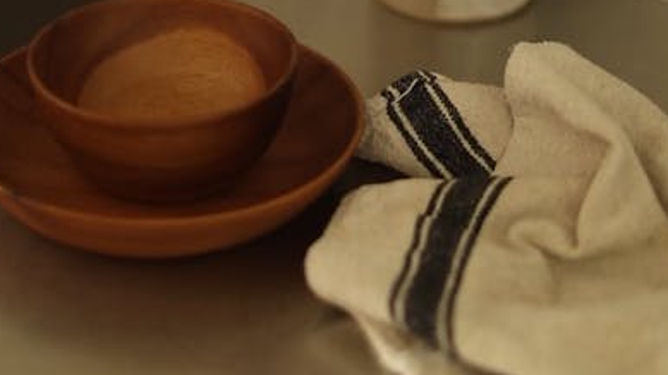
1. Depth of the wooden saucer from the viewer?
1.45 m.
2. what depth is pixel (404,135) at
1.54 m.
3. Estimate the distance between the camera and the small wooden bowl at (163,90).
1.56 m.
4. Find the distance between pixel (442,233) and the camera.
1.44 m.
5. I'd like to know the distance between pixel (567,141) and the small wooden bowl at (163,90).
0.22 m.
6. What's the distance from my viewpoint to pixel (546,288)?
1.43 m.
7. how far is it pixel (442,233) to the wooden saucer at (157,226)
0.14 m.
